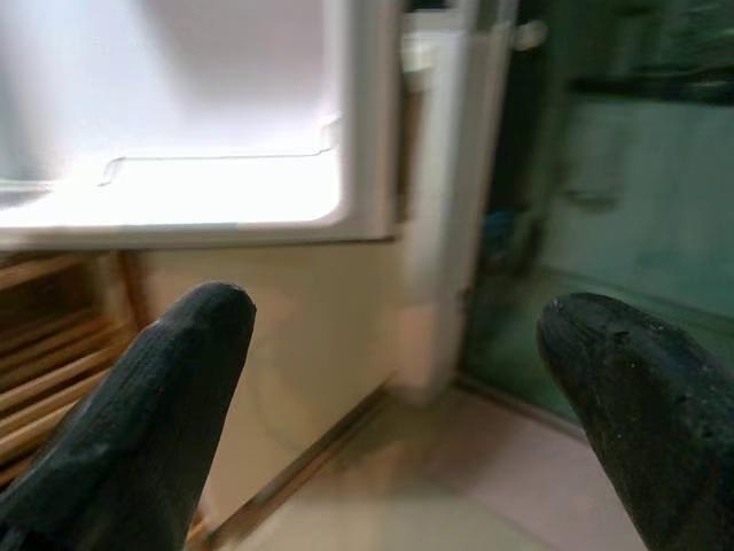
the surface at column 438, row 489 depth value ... 88.0 centimetres
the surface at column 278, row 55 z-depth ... 30.4 centimetres
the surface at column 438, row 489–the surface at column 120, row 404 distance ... 92.7 centimetres
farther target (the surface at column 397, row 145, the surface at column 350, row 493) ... the surface at column 350, row 493
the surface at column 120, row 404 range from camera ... 6.0 centimetres
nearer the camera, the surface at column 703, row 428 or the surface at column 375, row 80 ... the surface at column 703, row 428
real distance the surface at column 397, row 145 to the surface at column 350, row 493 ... 74.8 centimetres
